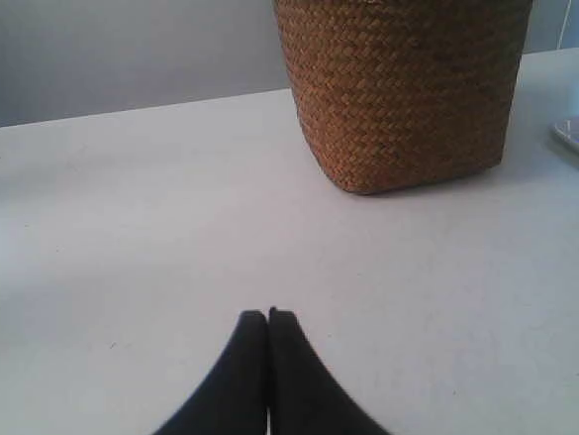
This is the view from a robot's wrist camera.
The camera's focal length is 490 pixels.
The left-right offset of the straw basket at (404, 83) with respect to the end effector is one hundred nine millimetres right.
In the gripper's forward direction, the gap from the tips to the straw basket measures two hundred ninety millimetres.
